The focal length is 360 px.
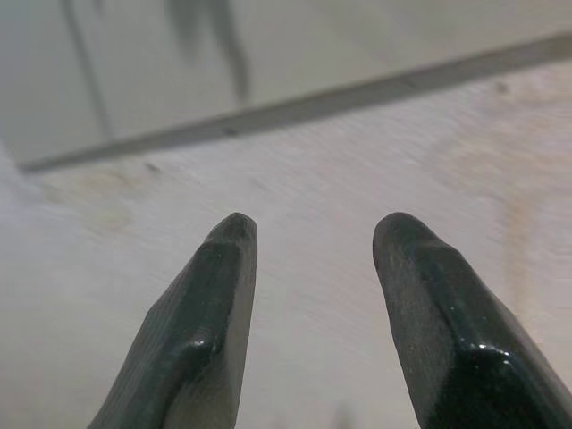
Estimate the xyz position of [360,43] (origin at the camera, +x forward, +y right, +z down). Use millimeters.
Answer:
(139, 29, -64)

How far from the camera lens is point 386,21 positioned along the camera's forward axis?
0.437 ft

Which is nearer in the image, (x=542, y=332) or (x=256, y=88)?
(x=256, y=88)

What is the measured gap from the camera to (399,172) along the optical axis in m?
0.162

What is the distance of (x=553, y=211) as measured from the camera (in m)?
0.153

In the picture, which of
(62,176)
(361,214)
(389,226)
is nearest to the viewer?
(389,226)

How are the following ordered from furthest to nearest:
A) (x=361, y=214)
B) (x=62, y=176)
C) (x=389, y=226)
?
(x=62, y=176), (x=361, y=214), (x=389, y=226)

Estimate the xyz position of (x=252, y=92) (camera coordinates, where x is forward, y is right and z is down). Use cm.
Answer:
(16.0, -1.5, -5.2)

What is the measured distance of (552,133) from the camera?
139mm

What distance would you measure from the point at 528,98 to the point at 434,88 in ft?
0.111

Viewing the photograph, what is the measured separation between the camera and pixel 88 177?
21.1 cm

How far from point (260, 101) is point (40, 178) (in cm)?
15.3

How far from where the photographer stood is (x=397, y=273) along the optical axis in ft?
0.271

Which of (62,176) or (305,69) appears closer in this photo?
(305,69)

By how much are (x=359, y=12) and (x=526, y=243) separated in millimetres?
123

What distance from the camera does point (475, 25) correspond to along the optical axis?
127 mm

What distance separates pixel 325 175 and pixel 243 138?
43 millimetres

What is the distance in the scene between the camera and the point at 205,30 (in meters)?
0.152

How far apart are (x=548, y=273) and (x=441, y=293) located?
0.467 ft

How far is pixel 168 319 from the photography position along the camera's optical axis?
0.060m

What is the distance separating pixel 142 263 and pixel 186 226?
0.163ft

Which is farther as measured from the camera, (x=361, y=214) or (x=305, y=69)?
(x=361, y=214)

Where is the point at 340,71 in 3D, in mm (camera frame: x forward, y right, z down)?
(146, 22, -56)
